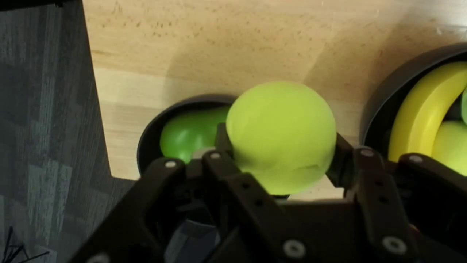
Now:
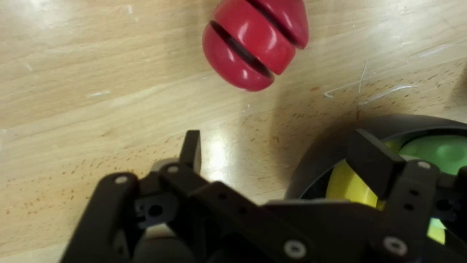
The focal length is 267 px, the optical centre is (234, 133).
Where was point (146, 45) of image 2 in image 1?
out of view
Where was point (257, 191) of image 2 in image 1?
[338, 95]
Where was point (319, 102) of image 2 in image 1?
[429, 34]
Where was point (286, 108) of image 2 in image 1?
[403, 28]
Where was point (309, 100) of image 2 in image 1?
[423, 29]
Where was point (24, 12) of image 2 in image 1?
out of view
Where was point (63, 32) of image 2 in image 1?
out of view
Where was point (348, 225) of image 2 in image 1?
on the gripper
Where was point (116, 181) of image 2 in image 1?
on the gripper
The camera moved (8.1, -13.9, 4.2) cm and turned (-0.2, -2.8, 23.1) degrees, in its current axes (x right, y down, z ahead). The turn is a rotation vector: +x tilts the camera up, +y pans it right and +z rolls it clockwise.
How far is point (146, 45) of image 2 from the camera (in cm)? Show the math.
In image 1: out of view, so can't triangulate
Depth ≈ 18.0 cm
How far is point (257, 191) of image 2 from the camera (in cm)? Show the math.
In image 1: (338, 95)
Lens distortion: small
Corrected for the turn = (338, 95) rotated by (0.2, 2.8, -23.1) degrees = (329, 52)
Shift in y = 52 - 191 = -139 px
Pixels from centre = 52 - 133 = -81 px
Depth = (focal length · move down - pixels from centre · move ahead) / shift = (267 · (-13.9) - (-81) · 4.2) / (-139) = (-3711.3 - (-340.2)) / (-139) = -3371.1 / (-139) = 24.3 cm
